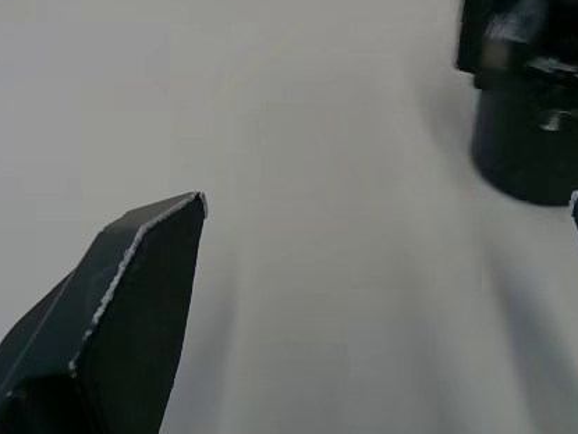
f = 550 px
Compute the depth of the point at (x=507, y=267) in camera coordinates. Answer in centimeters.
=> 15.9 cm
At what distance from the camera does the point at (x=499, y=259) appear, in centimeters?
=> 16.1 cm
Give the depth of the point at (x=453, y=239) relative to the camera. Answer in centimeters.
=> 17.0 cm
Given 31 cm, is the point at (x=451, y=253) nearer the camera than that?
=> Yes
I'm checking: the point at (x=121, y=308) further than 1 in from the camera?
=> Yes
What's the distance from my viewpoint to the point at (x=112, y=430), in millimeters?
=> 68 mm
